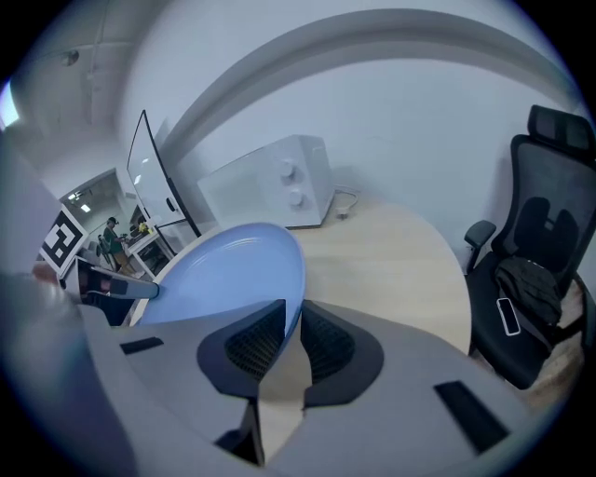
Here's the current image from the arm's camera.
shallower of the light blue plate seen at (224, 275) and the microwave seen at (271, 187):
light blue plate
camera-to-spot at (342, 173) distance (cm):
64.4
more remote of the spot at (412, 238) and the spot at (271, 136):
spot at (271, 136)
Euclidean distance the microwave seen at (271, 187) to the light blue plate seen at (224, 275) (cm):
27.2
